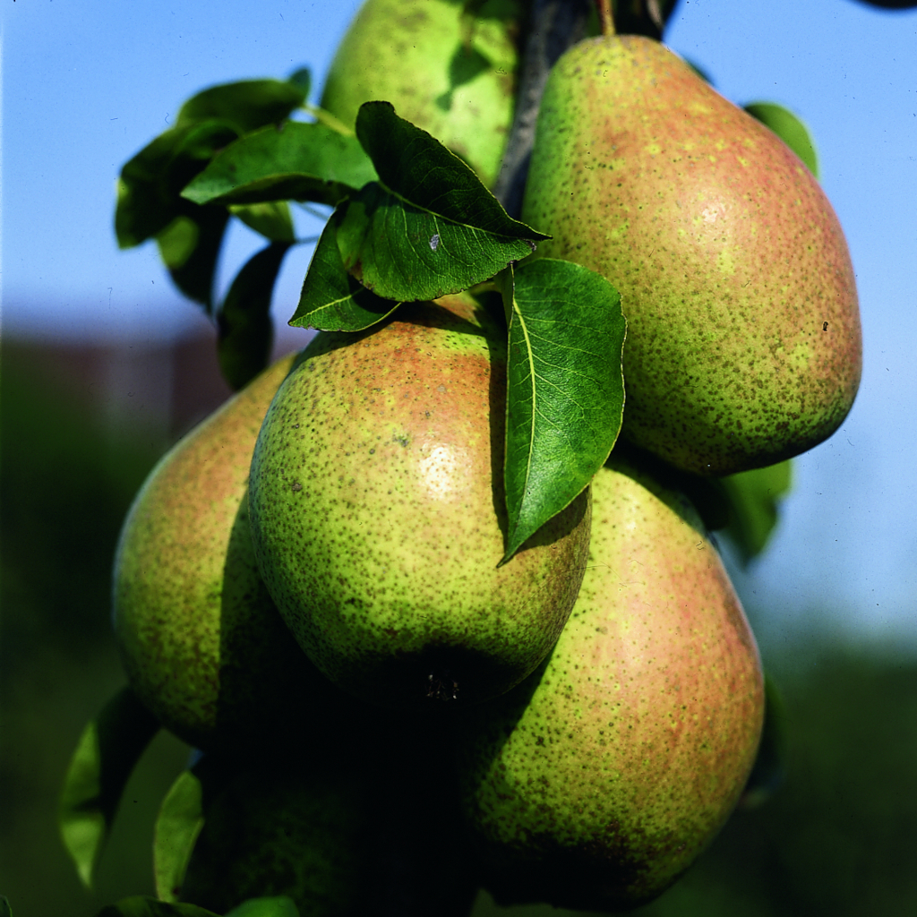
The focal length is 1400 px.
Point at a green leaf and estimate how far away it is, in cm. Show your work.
Location: (559, 389)
Endpoints: (506, 561), (572, 263)
Size in the image = sqrt((572 - 506)^2 + (561 - 263)^2) = 305 px
True size ≈ 5.6 cm
Distance from the camera = focal length * true size / size in the image = 1400 * 5.6 / 305 = 25.7 cm
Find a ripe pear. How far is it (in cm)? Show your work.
Location: (621, 717)
Endpoints: (555, 904), (690, 508)
Size in the image = sqrt((690 - 555)^2 + (904 - 508)^2) = 418 px
True size ≈ 8.7 cm
Distance from the camera = focal length * true size / size in the image = 1400 * 8.7 / 418 = 29.1 cm
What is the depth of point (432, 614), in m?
0.252
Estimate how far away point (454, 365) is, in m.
0.266
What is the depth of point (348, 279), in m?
0.278
